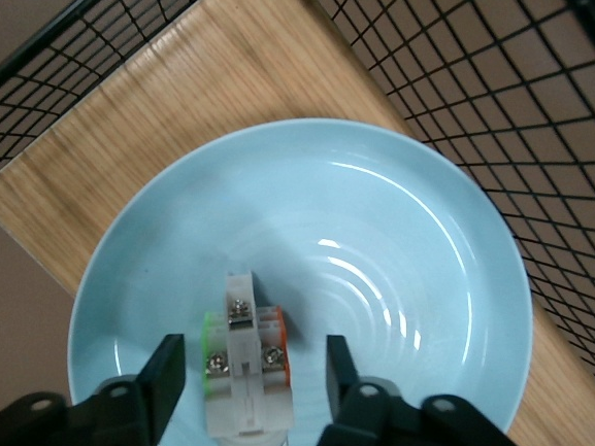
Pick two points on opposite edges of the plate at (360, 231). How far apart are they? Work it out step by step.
Real size ≈ 17.3 cm
Edges: (79, 289), (528, 289)
Apparent size = 528 - 79 = 449 px
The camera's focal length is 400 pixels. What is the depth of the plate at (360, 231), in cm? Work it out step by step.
Depth = focal length * real size / apparent size = 400 * 17.3 / 449 = 15.4 cm
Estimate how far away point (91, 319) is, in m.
0.149
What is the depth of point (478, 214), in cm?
15.6
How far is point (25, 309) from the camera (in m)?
0.314
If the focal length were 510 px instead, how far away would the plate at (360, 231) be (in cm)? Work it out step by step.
Depth = focal length * real size / apparent size = 510 * 17.3 / 449 = 19.7 cm
